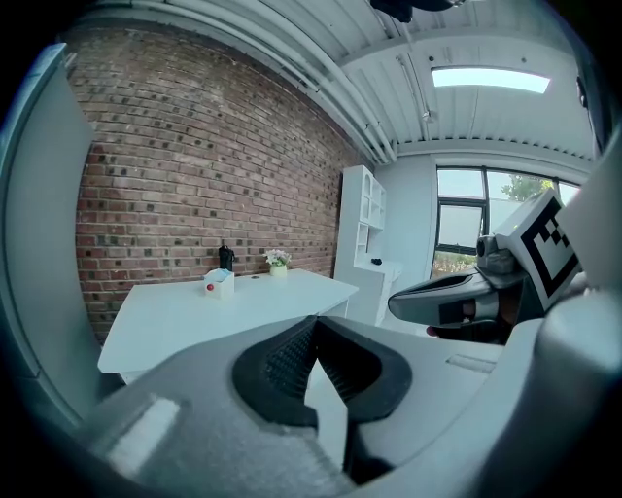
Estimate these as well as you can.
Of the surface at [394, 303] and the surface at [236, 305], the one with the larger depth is the surface at [236, 305].
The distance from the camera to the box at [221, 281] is 0.57 m.
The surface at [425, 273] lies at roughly 2.01 m from the camera.
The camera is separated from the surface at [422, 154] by 1.90 m.
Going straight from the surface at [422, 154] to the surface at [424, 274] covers 2.04 m.
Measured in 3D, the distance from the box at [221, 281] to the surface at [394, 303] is 0.66 m.
